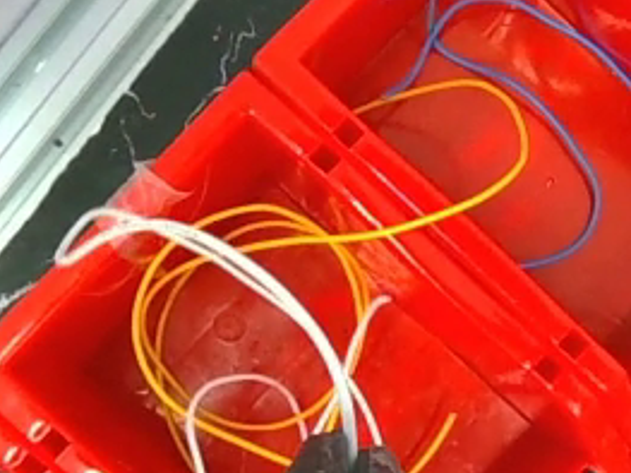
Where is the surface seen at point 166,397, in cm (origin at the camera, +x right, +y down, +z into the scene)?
(-5.0, 5.4, 31.5)

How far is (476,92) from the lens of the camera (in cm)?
35.3

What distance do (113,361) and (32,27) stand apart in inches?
5.74

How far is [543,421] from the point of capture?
304mm

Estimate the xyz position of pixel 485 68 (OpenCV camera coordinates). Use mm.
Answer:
(63, -61, 352)

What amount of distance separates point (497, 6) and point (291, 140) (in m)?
0.125

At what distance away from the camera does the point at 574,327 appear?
26.4 centimetres

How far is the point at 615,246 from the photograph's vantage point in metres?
0.344

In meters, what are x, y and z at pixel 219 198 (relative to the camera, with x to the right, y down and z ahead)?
(-0.029, -0.011, 0.289)

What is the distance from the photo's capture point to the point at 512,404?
333 mm

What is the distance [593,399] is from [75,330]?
0.155 metres

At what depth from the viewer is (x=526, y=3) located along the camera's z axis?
0.354 meters

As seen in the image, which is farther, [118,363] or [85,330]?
[118,363]

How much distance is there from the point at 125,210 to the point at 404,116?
124 mm

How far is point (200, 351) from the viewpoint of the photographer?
340 mm

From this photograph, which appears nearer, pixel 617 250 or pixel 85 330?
pixel 85 330

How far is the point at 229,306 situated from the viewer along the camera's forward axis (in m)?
0.342

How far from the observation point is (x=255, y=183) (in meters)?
0.294

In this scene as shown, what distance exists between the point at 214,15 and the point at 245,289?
104 mm

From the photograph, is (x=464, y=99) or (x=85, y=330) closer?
(x=85, y=330)

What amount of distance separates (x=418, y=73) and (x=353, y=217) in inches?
3.85
